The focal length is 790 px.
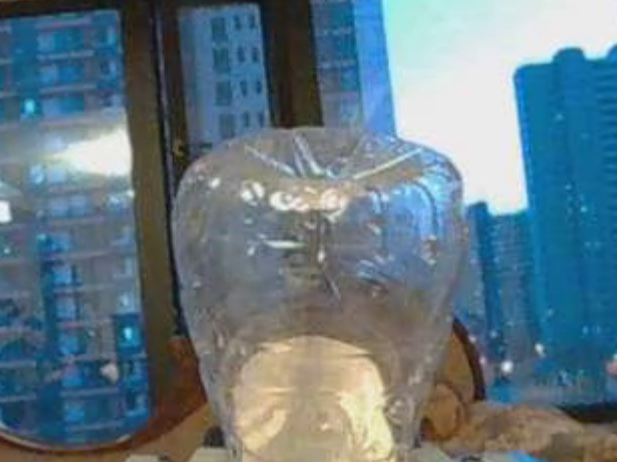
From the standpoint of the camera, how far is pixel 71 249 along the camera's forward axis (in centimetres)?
282.1

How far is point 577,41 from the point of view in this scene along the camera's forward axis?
304.9 centimetres

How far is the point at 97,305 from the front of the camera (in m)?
2.812

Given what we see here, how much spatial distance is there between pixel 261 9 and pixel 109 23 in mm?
568

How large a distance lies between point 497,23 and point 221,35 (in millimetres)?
1043

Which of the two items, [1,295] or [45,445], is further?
[1,295]

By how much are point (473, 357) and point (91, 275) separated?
1449mm

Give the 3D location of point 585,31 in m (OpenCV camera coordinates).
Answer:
(1.050, -0.759, 3.055)

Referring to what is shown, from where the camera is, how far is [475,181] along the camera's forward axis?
2.887 m

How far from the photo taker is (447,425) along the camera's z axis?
1.741 m

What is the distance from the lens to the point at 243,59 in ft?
9.434

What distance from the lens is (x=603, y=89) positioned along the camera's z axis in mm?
3042

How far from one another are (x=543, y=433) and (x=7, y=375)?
1992 millimetres

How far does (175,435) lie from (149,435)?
0.070 m

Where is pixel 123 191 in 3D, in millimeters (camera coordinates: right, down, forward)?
(-681, -147, 2859)

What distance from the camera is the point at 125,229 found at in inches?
112.07

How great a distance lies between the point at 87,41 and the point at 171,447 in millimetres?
1638

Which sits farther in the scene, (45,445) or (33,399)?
(33,399)

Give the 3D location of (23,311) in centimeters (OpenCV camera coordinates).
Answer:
(-103.6, 29.1, 278.4)

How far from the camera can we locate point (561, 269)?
116.65 inches
